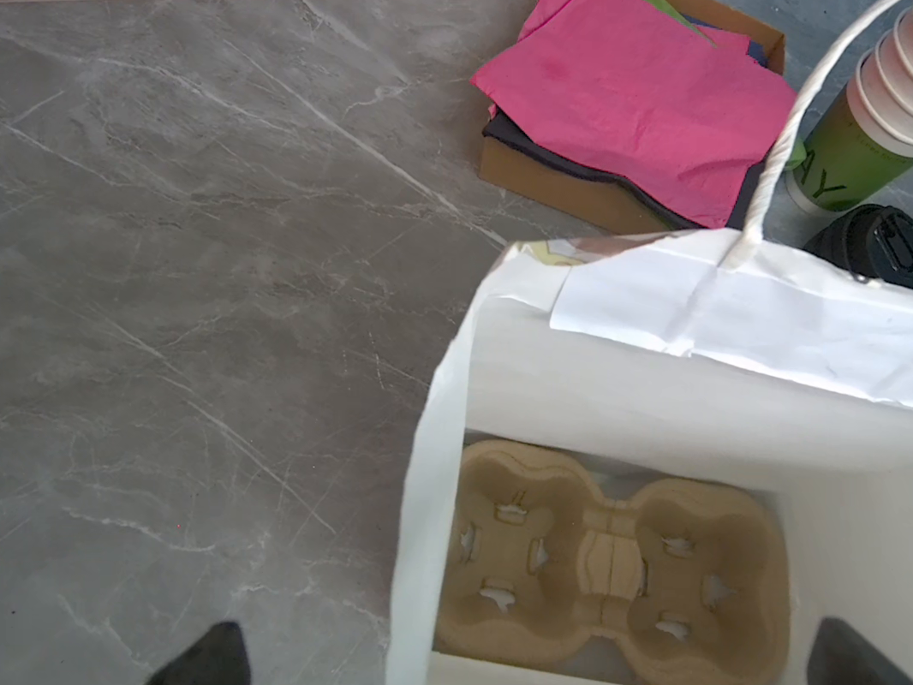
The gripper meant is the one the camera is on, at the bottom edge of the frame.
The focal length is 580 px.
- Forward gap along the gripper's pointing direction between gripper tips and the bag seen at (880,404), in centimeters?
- around 10.6cm
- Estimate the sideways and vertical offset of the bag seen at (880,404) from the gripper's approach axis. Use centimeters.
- right 12.5cm, down 2.7cm
